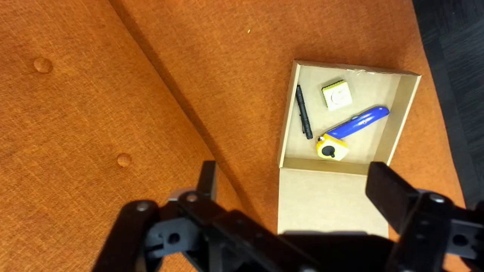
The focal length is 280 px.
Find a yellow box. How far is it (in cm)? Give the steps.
Position in the image: (337, 95)
Edges: (333, 83), (341, 107)
Size in the image = sqrt((341 - 333)**2 + (107 - 83)**2) = 25 px
Actual size ~ 5.4 cm
Distance from the camera = focal length * actual size / size in the image = 280 * 5.4 / 25 = 60.5 cm
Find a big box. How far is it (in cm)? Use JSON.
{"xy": [396, 117], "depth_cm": 60.8}
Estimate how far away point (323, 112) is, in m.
0.64
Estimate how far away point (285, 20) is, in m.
0.58
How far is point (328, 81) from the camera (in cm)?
61.3
